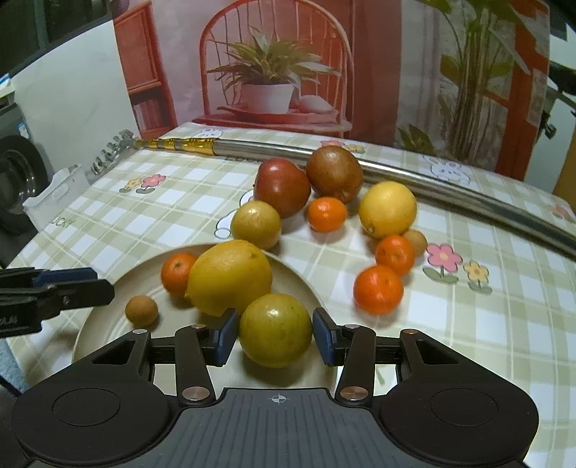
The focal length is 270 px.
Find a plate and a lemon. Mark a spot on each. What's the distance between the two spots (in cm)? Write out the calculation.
Plate: pixel (107, 322), depth ~ 19.1 cm
Lemon: pixel (233, 273), depth ~ 16.8 cm
Offset in the image plane ~ 12.6 cm
Depth offset = 19.1 - 16.8 = 2.3 cm
Straight-line distance = sqrt(offset in the image plane**2 + depth offset**2) = sqrt(12.6**2 + 2.3**2) = 12.8 cm
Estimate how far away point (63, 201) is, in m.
0.88
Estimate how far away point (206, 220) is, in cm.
30.0
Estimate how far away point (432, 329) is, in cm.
18.0
